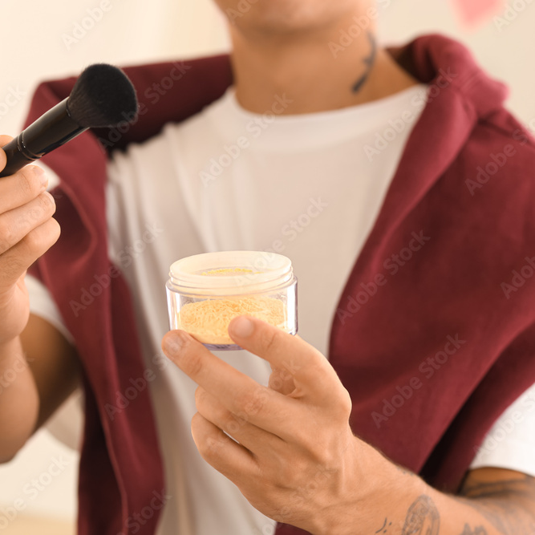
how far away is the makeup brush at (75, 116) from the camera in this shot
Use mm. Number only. 423
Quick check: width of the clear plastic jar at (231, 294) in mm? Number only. 65
